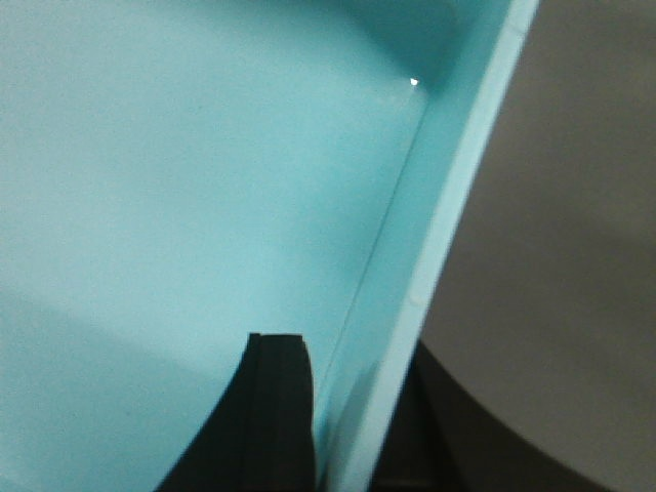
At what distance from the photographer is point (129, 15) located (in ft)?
0.64

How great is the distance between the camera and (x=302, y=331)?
191mm

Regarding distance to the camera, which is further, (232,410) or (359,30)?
(359,30)

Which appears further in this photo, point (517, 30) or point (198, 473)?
point (517, 30)

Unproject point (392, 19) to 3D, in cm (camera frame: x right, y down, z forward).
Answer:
(2.4, -7.7, 18.9)

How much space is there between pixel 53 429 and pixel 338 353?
110mm

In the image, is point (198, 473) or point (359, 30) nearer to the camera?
point (198, 473)

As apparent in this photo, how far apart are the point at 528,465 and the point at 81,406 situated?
0.574 feet

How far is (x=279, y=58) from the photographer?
0.626 ft

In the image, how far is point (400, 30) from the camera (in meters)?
0.19

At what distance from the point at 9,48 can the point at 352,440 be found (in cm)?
19.7

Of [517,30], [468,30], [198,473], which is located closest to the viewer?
[198,473]

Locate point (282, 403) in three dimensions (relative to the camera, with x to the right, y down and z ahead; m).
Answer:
(-0.008, 0.029, 0.085)

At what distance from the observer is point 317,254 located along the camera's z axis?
192 millimetres

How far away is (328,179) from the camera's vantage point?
193 millimetres

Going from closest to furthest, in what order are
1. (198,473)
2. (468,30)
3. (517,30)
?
(198,473) < (517,30) < (468,30)

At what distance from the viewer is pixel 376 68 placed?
0.19 meters

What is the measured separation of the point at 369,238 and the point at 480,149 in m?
0.09

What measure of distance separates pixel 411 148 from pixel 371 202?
1.01 inches

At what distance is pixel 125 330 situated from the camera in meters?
0.19

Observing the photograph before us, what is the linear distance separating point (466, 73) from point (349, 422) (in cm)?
10.6

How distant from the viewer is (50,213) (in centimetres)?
19.3

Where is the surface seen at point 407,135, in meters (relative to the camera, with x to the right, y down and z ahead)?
(0.030, -0.036, 0.194)
